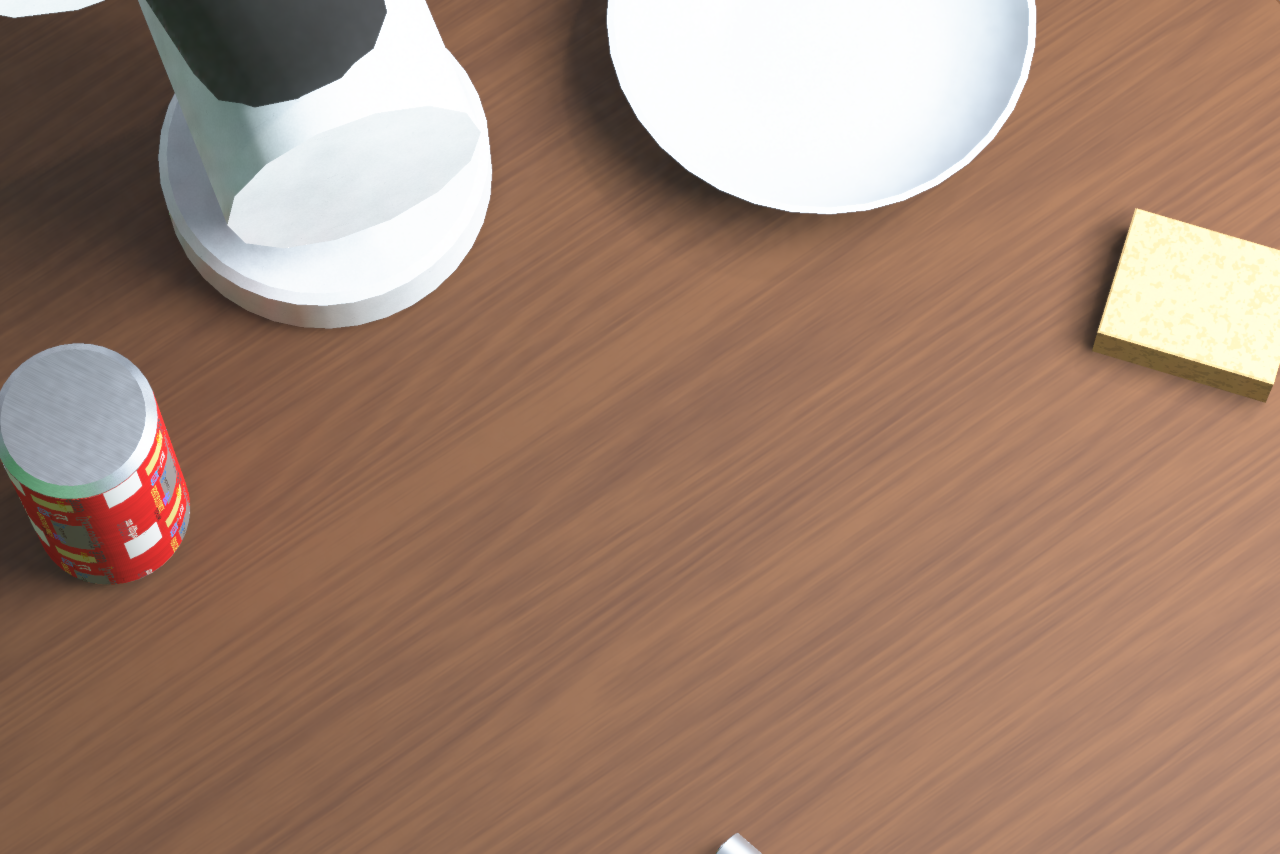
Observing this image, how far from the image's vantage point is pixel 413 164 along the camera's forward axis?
1.58 metres

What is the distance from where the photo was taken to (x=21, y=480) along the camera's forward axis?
1.54 m

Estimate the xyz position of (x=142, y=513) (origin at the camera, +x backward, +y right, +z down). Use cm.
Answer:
(-158.1, -20.3, 3.5)

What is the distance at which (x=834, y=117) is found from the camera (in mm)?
1715

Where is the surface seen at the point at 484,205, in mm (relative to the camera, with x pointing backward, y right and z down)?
(-1691, -68, -97)

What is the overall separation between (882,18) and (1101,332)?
18.3 cm

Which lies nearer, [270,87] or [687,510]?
[270,87]

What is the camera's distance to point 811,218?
5.589 ft

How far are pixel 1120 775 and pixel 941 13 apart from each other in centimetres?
35.4

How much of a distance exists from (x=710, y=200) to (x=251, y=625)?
27.6cm

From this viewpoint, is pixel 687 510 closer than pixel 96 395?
No

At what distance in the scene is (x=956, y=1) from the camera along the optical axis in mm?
1725

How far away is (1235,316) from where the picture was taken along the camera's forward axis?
5.448ft

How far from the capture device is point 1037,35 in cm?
173.3

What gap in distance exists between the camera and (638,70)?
169.7 cm

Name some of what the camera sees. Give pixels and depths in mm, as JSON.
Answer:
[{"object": "can", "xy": [93, 463], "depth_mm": 1537}]

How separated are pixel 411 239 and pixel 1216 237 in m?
0.35

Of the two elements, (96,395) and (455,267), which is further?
(455,267)
